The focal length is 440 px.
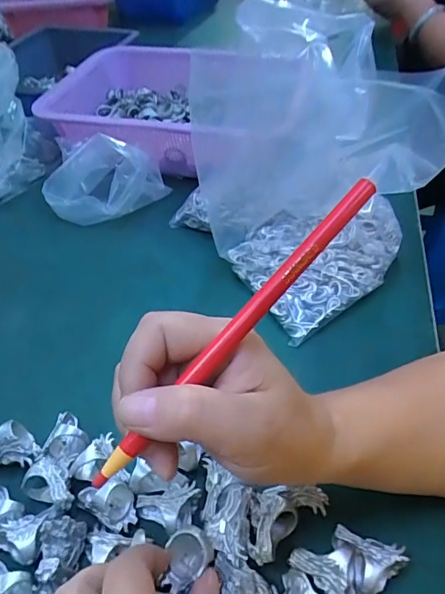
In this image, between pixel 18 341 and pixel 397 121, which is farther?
pixel 18 341

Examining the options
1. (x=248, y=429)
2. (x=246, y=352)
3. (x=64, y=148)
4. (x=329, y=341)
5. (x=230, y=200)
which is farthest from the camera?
(x=64, y=148)

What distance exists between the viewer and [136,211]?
20.35 inches

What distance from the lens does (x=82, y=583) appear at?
0.206m

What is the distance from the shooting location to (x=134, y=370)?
181 mm

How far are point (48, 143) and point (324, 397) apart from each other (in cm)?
52.3

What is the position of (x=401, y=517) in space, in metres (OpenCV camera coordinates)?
(0.110, 0.136, 0.272)

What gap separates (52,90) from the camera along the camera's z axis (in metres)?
0.704

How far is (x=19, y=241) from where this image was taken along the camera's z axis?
1.600ft

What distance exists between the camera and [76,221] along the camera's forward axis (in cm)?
49.1

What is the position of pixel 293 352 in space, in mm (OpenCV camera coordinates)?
(59, 46, 368)

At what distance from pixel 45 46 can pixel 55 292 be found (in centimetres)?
56.3

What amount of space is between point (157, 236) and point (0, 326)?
0.599 feet

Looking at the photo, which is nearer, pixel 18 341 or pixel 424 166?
pixel 424 166

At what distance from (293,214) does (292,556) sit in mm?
303

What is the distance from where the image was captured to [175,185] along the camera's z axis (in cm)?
53.6

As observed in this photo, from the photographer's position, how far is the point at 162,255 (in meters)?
0.473

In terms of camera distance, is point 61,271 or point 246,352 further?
point 61,271

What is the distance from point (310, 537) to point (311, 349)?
147mm

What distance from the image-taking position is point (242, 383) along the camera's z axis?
0.617ft

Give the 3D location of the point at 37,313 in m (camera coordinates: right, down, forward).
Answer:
(-0.174, 0.015, 0.417)

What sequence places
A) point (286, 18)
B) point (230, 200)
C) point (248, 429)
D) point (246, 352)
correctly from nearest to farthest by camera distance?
1. point (248, 429)
2. point (246, 352)
3. point (286, 18)
4. point (230, 200)

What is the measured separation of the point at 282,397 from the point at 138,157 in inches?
13.99
